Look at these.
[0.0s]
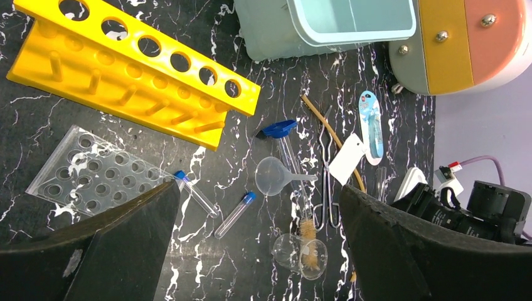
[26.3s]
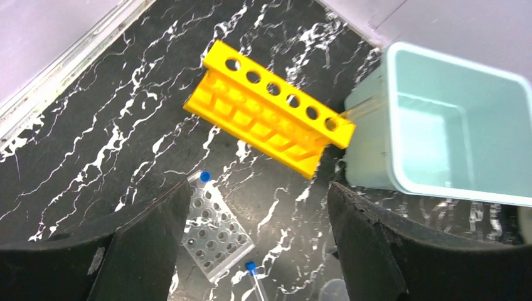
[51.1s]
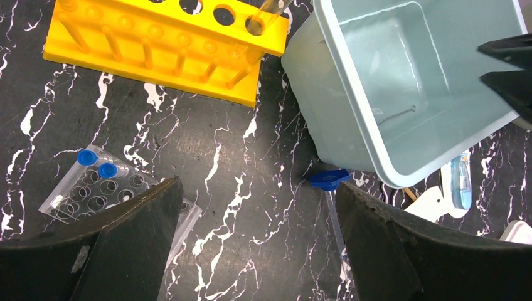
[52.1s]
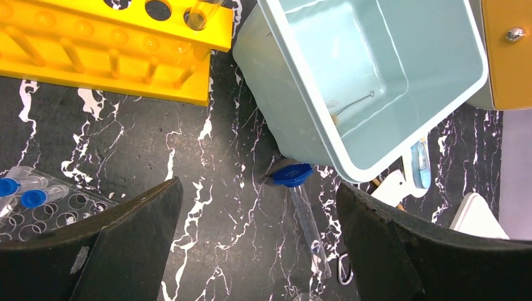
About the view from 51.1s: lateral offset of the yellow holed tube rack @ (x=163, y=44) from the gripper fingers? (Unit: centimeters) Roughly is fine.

left 11 centimetres

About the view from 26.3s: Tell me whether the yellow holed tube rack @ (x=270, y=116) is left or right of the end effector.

right

